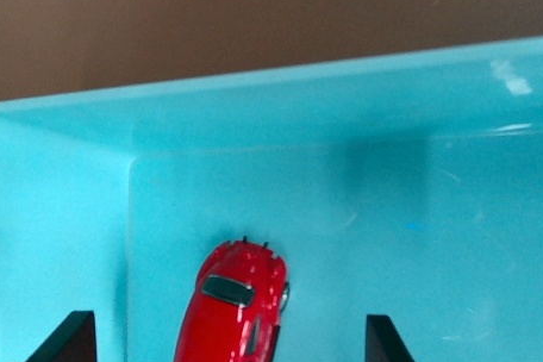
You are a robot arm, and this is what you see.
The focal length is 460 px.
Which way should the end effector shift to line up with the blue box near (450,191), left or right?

right

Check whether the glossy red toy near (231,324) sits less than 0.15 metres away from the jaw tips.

yes

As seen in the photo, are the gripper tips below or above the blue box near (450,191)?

below

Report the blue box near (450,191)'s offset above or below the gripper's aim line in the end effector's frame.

up 33 millimetres

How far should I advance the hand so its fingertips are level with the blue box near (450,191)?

77 millimetres

